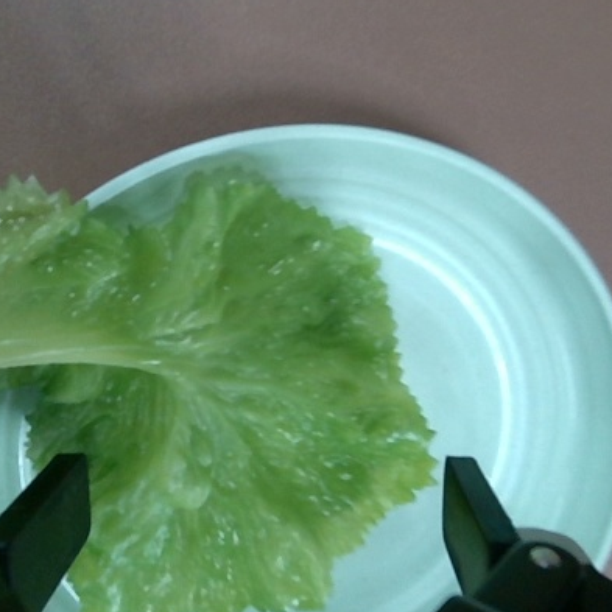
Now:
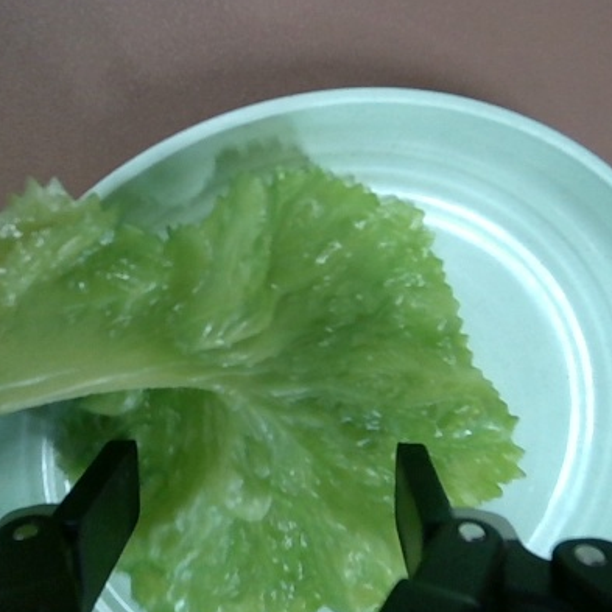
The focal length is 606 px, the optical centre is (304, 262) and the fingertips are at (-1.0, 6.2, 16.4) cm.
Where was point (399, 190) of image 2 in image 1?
[345, 214]
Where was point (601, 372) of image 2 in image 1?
[531, 375]
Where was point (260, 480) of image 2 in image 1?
[201, 468]
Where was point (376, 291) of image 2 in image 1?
[322, 306]
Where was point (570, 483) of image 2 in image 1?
[504, 476]
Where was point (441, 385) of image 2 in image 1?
[371, 396]
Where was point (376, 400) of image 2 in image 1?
[311, 404]
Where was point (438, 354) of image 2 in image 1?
[372, 367]
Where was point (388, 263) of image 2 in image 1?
[337, 282]
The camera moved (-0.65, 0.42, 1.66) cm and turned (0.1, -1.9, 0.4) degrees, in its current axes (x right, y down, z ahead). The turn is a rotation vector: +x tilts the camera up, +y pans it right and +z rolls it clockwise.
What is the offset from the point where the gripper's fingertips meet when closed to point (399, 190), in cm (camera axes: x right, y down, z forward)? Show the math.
Match in image 1: (345, 214)
Lens distortion: small
Without the rotation = (345, 214) rotated by (-0.1, 1.9, -0.4) degrees = (365, 215)
Disparity in x = 365 − 399 = -34 px
Pixels from centre = 365 − 304 = 61 px
Depth = (focal length × move right − pixels from centre × move ahead) ÷ disparity = (606 × (-0.65) − 61 × 1.66) ÷ (-34) = (-393.9 − 101.26) ÷ (-34) = -495.16 ÷ (-34) = 14.6 cm
Right of the camera = (x − centre x) × depth ÷ focal length = (399 − 304) × 14.6 ÷ 606 = 2.3 cm
Down from the camera = (y − centre y) × depth ÷ focal length = (190 − 262) × 14.6 ÷ 606 = -1.7 cm
From the fingertips = (right, down, depth) − fingertips = (2.3, -1.7, 14.6) − (-1.0, 6.2, 16.4) = (3.3, -7.9, -1.8) cm
Would the fingertips close on that exact spot? no
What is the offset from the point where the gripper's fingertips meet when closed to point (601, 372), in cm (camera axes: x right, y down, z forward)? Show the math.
Match in image 1: (531, 375)
Lens distortion: small
Without the rotation = (531, 375) rotated by (-0.1, 1.9, -0.4) degrees = (555, 376)
Disparity in x = 555 − 601 = -46 px
Pixels from centre = 555 − 304 = 251 px
Depth = (focal length × move right − pixels from centre × move ahead) ÷ disparity = (606 × (-0.65) − 251 × 1.66) ÷ (-46) = (-393.9 − 416.66) ÷ (-46) = -810.56 ÷ (-46) = 17.6 cm
Right of the camera = (x − centre x) × depth ÷ focal length = (601 − 304) × 17.6 ÷ 606 = 8.6 cm
Down from the camera = (y − centre y) × depth ÷ focal length = (372 − 262) × 17.6 ÷ 606 = 3.2 cm
From the fingertips = (right, down, depth) − fingertips = (8.6, 3.2, 17.6) − (-1.0, 6.2, 16.4) = (9.6, -3.0, 1.2) cm
Would the fingertips close on that exact spot? no
